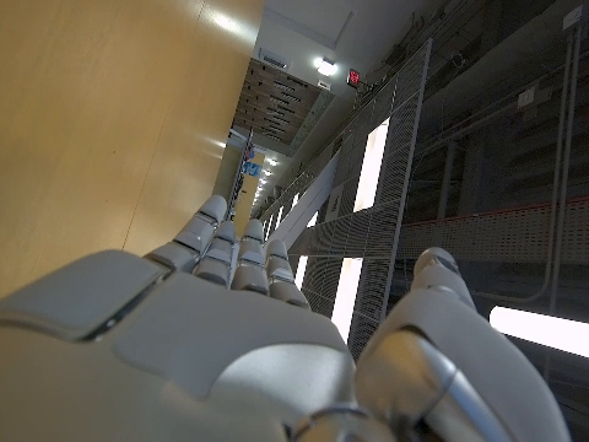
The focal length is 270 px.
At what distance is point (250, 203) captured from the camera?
4.679 meters

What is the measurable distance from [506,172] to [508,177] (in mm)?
89

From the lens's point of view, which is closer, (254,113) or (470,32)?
(470,32)

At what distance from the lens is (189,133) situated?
0.630 m

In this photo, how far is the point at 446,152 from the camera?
3.706m

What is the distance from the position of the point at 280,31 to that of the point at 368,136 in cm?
293.1

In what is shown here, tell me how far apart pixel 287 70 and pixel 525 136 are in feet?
14.935

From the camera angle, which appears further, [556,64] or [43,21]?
[556,64]

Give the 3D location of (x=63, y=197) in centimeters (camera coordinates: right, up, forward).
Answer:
(-22.1, 2.1, 26.9)

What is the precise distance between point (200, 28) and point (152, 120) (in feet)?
0.736

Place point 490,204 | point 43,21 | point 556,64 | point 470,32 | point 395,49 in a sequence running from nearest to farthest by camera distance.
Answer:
point 43,21
point 556,64
point 490,204
point 470,32
point 395,49

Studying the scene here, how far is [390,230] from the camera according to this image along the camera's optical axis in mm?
3044

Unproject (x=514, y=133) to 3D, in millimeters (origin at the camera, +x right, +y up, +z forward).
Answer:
(2711, 993, 3278)

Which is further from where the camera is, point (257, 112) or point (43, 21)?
point (257, 112)

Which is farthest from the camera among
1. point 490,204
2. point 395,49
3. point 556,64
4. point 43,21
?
point 395,49

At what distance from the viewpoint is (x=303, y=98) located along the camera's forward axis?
638.2 centimetres

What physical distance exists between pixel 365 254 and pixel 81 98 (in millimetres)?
3293

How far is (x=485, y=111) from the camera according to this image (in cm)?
324.8

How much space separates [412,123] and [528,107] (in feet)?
3.628

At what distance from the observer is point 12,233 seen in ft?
0.734

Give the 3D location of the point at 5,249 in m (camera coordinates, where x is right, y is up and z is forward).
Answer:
(-0.226, -0.021, 0.221)

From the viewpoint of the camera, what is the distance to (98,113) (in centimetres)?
29.1

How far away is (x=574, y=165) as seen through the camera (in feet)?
7.279
